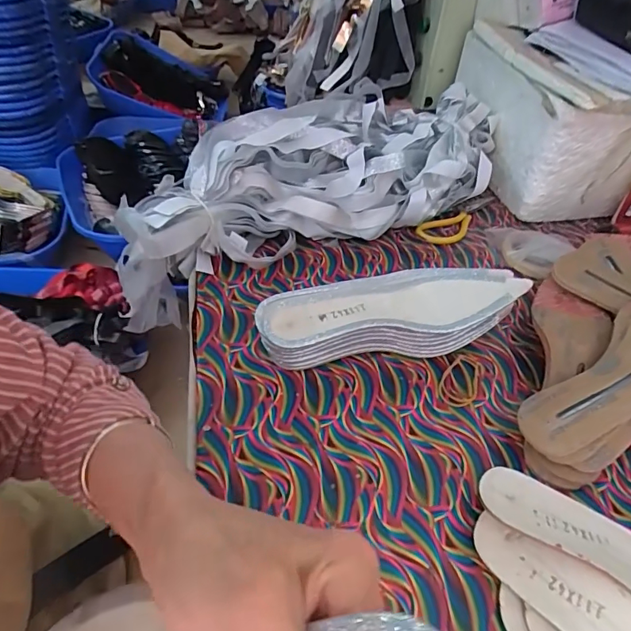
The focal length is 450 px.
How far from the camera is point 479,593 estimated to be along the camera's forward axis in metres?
0.356

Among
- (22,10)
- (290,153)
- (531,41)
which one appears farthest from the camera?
(22,10)

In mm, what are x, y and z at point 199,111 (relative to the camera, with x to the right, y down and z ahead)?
(-622, -1103, 2435)

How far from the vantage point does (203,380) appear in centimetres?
47.5

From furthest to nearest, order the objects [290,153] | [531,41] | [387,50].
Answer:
1. [387,50]
2. [531,41]
3. [290,153]

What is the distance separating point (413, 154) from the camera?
654 millimetres

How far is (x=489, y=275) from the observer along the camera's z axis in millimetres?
481

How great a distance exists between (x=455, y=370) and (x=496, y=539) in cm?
17.8

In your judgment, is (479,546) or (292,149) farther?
(292,149)

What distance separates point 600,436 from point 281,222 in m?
0.427

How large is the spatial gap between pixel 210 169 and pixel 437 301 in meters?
0.331

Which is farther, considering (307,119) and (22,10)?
(22,10)

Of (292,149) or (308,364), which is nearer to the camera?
(308,364)

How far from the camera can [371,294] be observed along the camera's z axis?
48.2 cm

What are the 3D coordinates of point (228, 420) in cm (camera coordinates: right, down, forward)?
(-8.3, 10.0, 44.6)

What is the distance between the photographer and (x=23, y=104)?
1.763 m

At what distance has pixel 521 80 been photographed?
68.1cm

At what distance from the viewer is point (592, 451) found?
0.401m

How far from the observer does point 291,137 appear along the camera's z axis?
2.011ft

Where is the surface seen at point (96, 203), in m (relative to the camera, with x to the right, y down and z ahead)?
(-0.685, -0.355, 1.445)

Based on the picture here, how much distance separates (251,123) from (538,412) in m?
0.477

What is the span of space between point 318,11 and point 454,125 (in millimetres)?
499

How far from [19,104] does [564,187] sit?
1.967 metres
